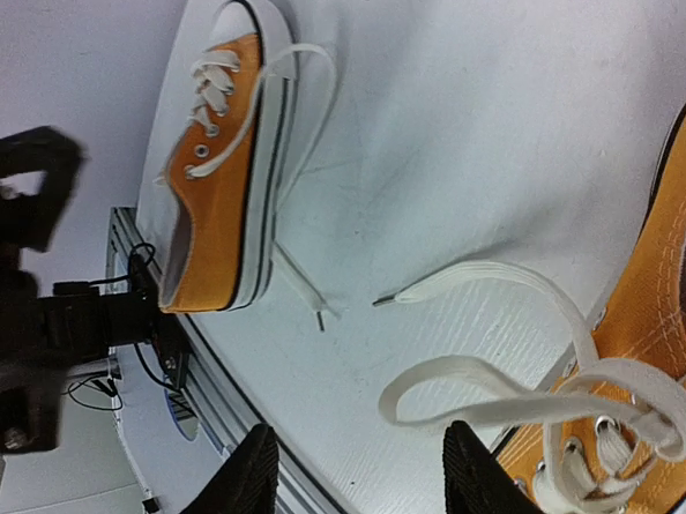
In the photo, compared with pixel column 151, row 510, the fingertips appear higher.
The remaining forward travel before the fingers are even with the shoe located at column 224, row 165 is 192 millimeters.
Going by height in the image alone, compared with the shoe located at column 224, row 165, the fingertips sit lower.
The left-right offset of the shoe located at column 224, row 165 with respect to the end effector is 95 millimeters to the left.
